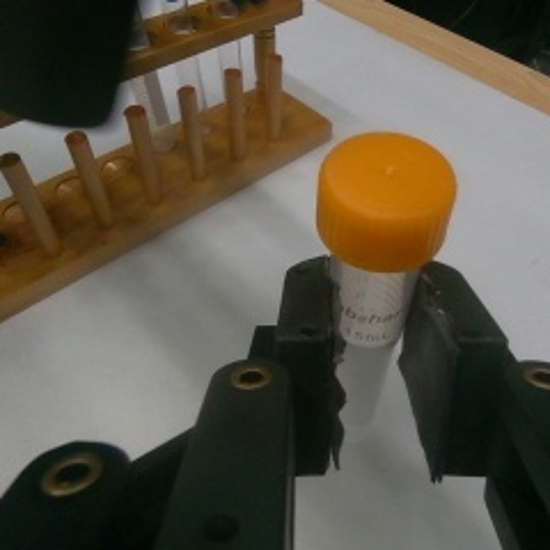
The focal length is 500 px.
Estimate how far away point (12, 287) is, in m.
0.24
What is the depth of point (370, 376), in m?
0.10
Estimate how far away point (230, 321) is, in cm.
25.3
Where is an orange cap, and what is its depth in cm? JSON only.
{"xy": [386, 182], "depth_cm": 5.9}
